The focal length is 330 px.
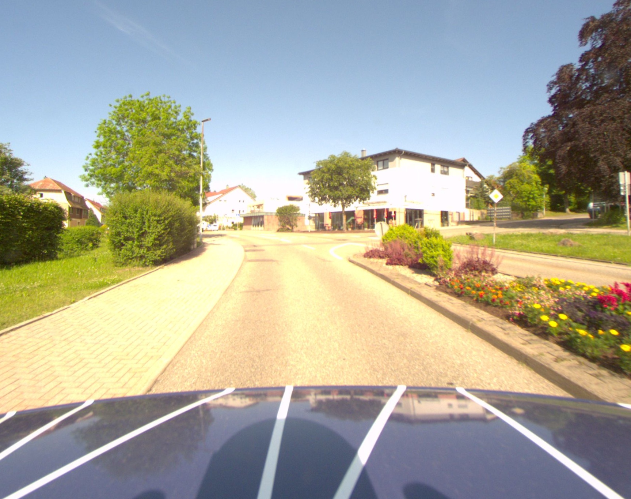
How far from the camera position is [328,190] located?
108 feet

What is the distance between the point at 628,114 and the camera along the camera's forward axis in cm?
2180

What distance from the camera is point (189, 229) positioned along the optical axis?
39.9ft

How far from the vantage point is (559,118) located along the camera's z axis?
26.7 meters

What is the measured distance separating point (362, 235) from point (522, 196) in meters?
28.1

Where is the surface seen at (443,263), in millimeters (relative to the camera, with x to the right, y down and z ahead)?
(2622, 256, 7269)

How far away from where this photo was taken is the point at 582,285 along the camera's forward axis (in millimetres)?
8182

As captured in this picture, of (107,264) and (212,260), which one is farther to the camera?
(212,260)

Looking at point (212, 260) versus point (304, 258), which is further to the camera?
point (304, 258)

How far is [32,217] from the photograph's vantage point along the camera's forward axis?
979cm

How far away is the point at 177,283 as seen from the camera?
7901 millimetres

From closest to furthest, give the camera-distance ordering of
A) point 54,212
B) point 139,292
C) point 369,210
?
point 139,292 < point 54,212 < point 369,210

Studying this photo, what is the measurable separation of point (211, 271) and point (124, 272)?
237cm

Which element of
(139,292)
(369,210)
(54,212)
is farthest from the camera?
(369,210)

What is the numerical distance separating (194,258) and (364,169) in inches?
1012

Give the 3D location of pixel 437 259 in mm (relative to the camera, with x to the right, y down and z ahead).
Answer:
(2530, 187, 7283)

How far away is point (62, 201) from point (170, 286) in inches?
3388

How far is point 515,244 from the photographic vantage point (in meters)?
15.7

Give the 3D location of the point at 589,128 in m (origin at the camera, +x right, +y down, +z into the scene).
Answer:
(17.97, -8.04, 22.89)

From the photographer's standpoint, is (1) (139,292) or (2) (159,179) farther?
(2) (159,179)

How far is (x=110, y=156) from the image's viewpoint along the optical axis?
2282 centimetres

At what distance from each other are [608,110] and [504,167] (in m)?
28.9

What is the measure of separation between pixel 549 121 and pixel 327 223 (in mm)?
22914
